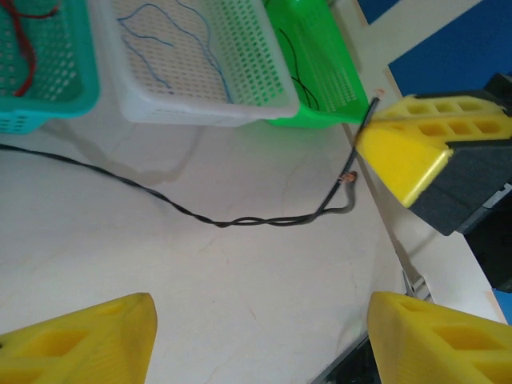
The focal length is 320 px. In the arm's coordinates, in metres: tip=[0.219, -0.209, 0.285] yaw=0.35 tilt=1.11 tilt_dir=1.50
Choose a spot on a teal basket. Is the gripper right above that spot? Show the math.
Teal basket: pixel (65, 90)
Going straight down, the gripper lands at: (69, 346)
Gap right in the picture ≈ -0.072 m
Gap up in the picture ≈ 0.205 m
Picture right, in the arm's axes = (cos(yaw), sin(yaw)) = (cos(0.35), sin(0.35)) = (0.939, 0.343)
Picture up, in the arm's axes = (-sin(yaw), cos(yaw)) = (-0.343, 0.939)
Move = gap right × picture right + gap up × picture up = -0.072 × (0.939, 0.343) + 0.205 × (-0.343, 0.939) = (-0.138, 0.168) m
Goal = tip + move = (0.219, -0.209) + (-0.138, 0.168) = (0.081, -0.041) m
Distance to move = √((-0.138)² + 0.168²) = 0.217 m
Lined up (within 0.02 m)? 0.217 ≥ 0.02, so no
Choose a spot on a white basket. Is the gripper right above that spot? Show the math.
White basket: pixel (166, 84)
Going straight down, the gripper lands at: (69, 346)
Gap right in the picture ≈ 0.035 m
Gap up in the picture ≈ 0.337 m
Picture right, in the arm's axes = (cos(yaw), sin(yaw)) = (cos(0.35), sin(0.35)) = (0.939, 0.343)
Picture up, in the arm's axes = (-sin(yaw), cos(yaw)) = (-0.343, 0.939)
Move = gap right × picture right + gap up × picture up = 0.035 × (0.939, 0.343) + 0.337 × (-0.343, 0.939) = (-0.083, 0.328) m
Goal = tip + move = (0.219, -0.209) + (-0.083, 0.328) = (0.136, 0.119) m
Distance to move = √((-0.083)² + 0.328²) = 0.338 m
Lined up (within 0.02 m)? 0.338 ≥ 0.02, so no
